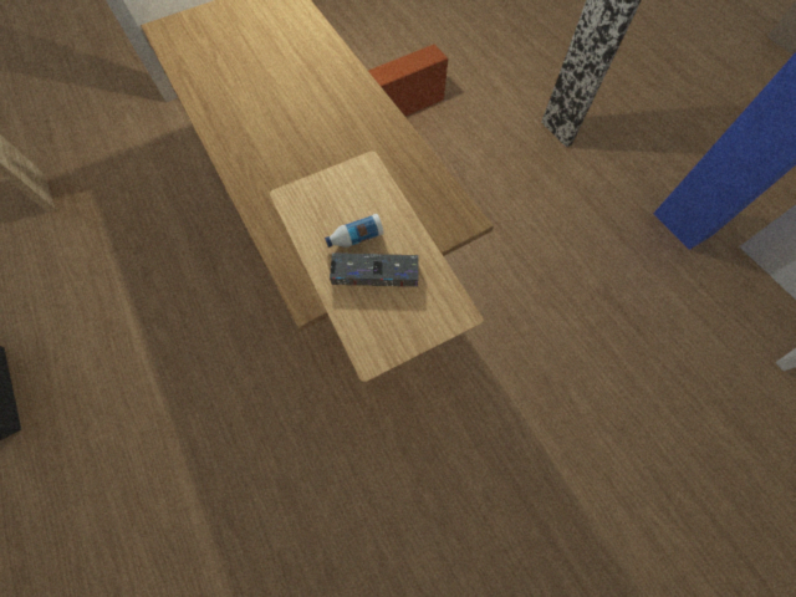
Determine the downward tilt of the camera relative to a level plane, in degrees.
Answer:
65
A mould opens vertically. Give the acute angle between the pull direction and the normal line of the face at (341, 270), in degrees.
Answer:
0
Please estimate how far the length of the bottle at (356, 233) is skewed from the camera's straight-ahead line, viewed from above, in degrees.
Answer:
68
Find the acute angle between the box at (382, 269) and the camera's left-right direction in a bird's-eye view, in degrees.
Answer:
2
